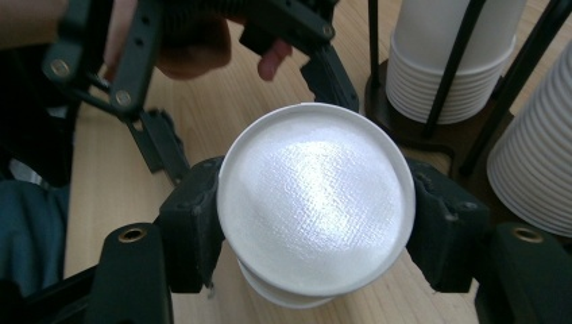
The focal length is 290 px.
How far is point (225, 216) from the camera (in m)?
0.070
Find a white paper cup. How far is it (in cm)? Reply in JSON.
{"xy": [316, 193], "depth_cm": 7.3}
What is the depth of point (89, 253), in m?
0.236
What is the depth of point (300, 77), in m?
0.295
